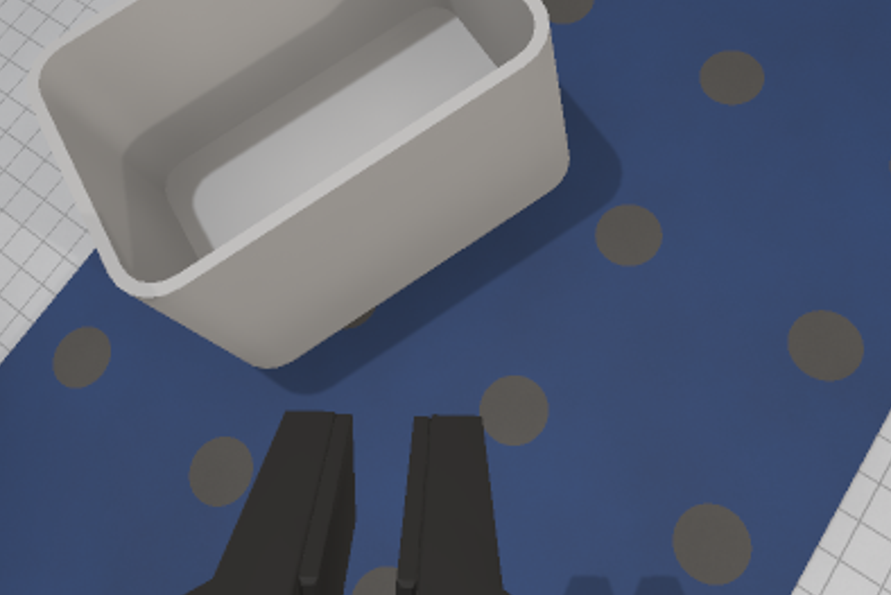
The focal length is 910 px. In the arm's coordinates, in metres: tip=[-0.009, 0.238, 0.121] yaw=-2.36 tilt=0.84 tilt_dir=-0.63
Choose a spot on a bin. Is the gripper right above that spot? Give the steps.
Bin: pixel (301, 98)
Where the gripper would land if it went straight down: (506, 525)
Offset right in the picture ≈ -0.064 m
Offset up in the picture ≈ 0.124 m
Picture right, in the arm's axes = (cos(yaw), sin(yaw)) = (cos(-2.36), sin(-2.36)) = (-0.710, -0.704)
Picture up, in the arm's axes = (-sin(yaw), cos(yaw)) = (0.704, -0.710)
Move = offset right × picture right + offset up × picture up = -0.064 × (-0.710, -0.704) + 0.124 × (0.704, -0.710) = (0.133, -0.043) m
Target = tip + move = (-0.009, 0.238) + (0.133, -0.043) = (0.124, 0.195) m
Length of the move = √(0.133² + (-0.043)²) = 0.140 m
Lined up (within 0.02 m)? 0.140 ≥ 0.02, so no
